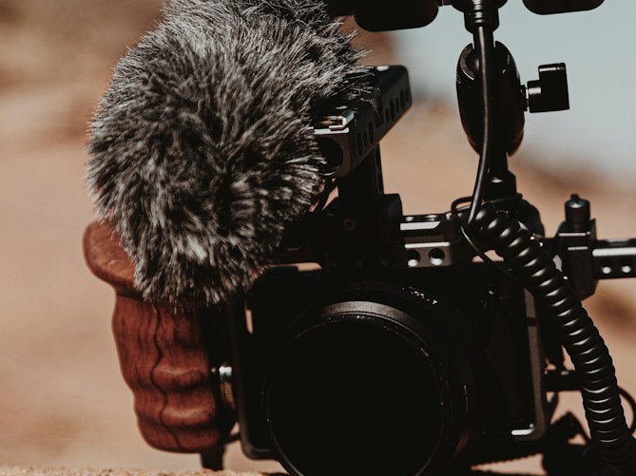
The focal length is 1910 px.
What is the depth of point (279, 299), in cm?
81.1
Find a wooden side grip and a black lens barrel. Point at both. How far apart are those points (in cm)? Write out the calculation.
Wooden side grip: pixel (158, 354), depth ≈ 83.5 cm
Black lens barrel: pixel (370, 398), depth ≈ 78.5 cm
Difference across the image ≈ 9.6 cm
Depth difference = 83.5 − 78.5 = 5.0 cm
Distance = √(difference across the image² + depth difference²) = √(9.6² + 5.0²) = 10.8 cm
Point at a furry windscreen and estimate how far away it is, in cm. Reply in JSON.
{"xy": [219, 130], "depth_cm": 74.0}
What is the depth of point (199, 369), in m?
0.829
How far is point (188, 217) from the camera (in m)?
0.749
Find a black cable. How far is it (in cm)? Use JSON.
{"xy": [576, 343], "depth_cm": 79.0}
